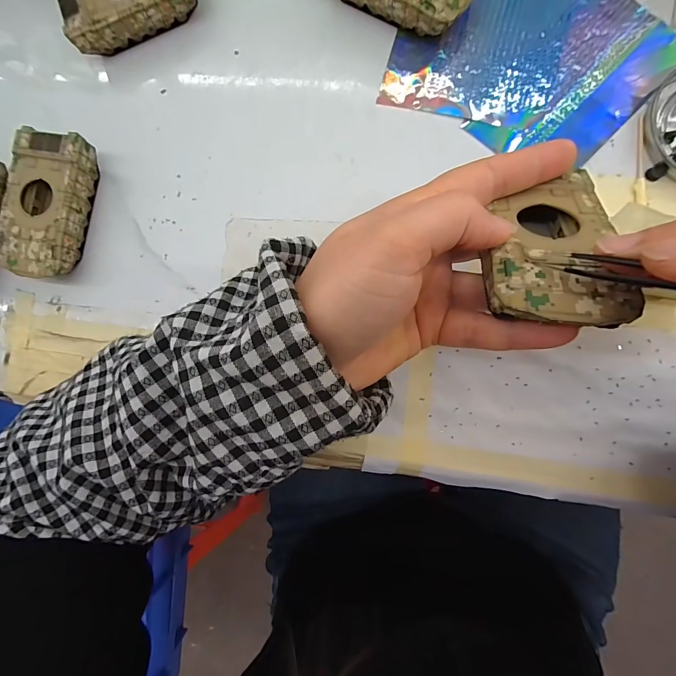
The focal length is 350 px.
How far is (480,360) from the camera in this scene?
22.0cm

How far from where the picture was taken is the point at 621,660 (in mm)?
773

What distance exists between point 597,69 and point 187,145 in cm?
27.1

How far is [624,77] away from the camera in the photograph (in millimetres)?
225

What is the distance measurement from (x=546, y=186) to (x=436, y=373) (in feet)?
0.373

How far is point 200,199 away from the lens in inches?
9.63

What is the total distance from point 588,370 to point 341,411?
0.173 meters

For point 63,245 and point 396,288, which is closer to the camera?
point 396,288

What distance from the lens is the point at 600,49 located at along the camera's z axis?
8.85 inches

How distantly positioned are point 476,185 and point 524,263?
4.1cm

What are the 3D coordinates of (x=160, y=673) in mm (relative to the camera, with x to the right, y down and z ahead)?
(-224, 424, 418)

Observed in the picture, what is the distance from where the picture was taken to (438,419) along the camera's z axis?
21.7 centimetres

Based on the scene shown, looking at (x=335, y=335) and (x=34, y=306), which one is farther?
(x=34, y=306)

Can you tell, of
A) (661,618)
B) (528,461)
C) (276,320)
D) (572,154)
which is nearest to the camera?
(276,320)

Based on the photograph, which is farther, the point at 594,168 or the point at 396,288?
the point at 594,168

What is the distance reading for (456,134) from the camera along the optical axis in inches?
9.14

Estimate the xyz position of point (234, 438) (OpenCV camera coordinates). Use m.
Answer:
(-0.042, 0.041, 0.137)

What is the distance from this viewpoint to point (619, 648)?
0.781m

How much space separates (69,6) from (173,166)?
122 mm

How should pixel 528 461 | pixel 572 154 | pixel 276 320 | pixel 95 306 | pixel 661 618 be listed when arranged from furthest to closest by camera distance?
pixel 661 618, pixel 95 306, pixel 528 461, pixel 572 154, pixel 276 320

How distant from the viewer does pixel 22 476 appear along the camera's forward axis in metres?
0.178

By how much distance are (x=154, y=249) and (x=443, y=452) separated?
0.239 m

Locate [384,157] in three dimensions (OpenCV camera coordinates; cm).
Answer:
(3.1, -12.1, 23.7)
